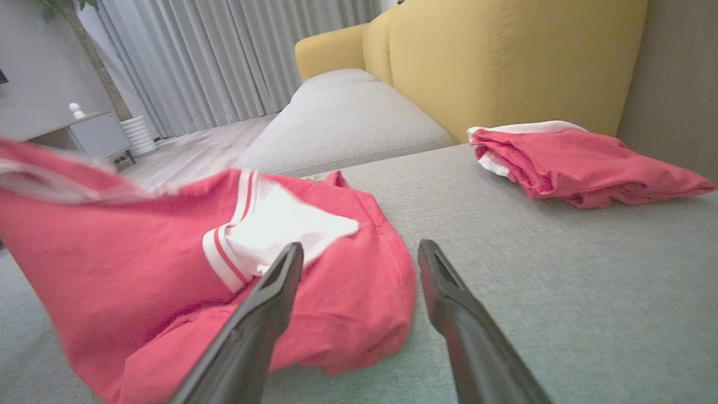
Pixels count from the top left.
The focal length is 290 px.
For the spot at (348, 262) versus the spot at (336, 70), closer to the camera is the spot at (348, 262).
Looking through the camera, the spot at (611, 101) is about 563mm away.
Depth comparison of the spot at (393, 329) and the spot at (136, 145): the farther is the spot at (136, 145).
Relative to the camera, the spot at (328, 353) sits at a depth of 154mm.
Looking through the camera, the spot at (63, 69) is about 2432mm away.
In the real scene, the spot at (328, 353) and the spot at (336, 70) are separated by 2648mm, point to point.
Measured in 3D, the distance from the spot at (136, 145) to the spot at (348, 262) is 3507mm.
